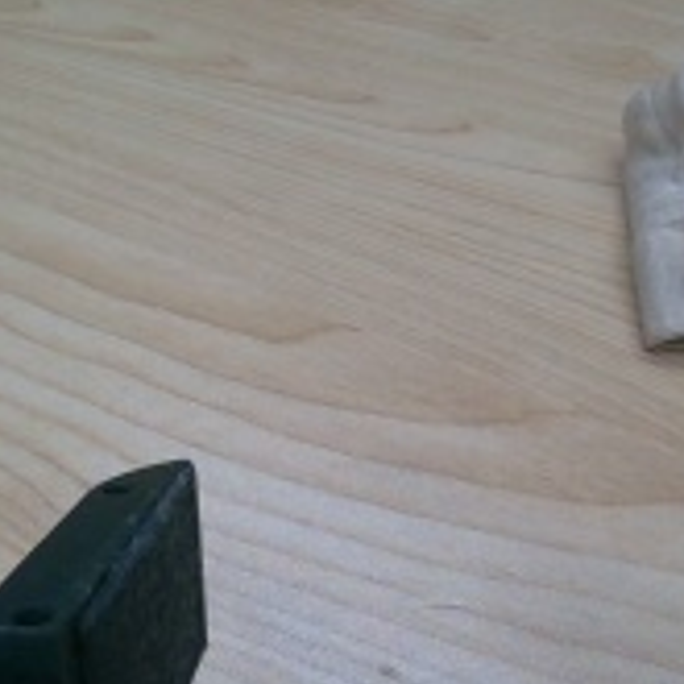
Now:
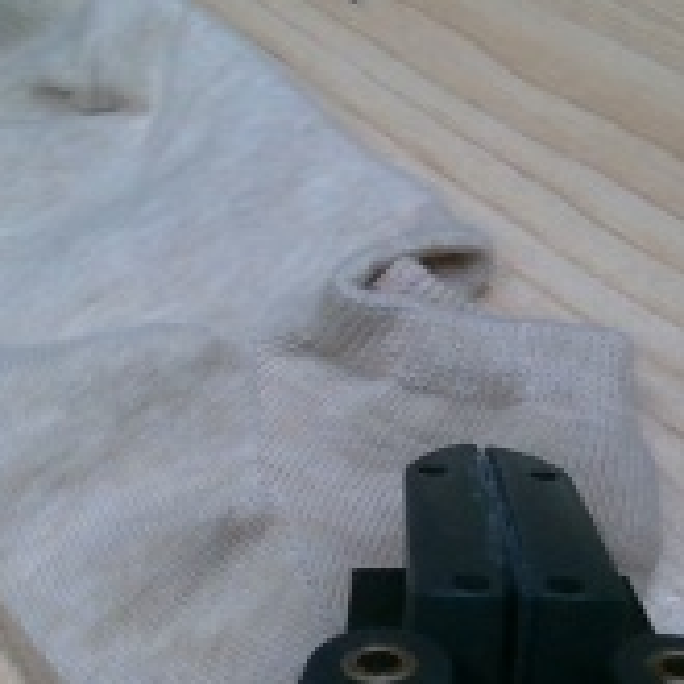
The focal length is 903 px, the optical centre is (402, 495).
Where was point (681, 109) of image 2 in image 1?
[91, 251]
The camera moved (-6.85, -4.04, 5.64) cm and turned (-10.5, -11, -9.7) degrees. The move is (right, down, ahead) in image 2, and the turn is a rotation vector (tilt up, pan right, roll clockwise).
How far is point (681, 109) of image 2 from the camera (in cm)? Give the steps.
Same point in image 1: (91, 251)
Lens distortion: small
Without the rotation = (91, 251) rotated by (10.5, 11, 9.7) degrees = (320, 40)
Disparity in x = 320 - 681 = -361 px
Pixels from centre = 320 - 402 = -82 px
Depth = (focal length · move right - pixels from centre · move ahead) / disparity = (903 · (-6.85) - (-82) · 5.64) / (-361) = (-6185.55 - (-462.48)) / (-361) = -5723.07 / (-361) = 15.9 cm
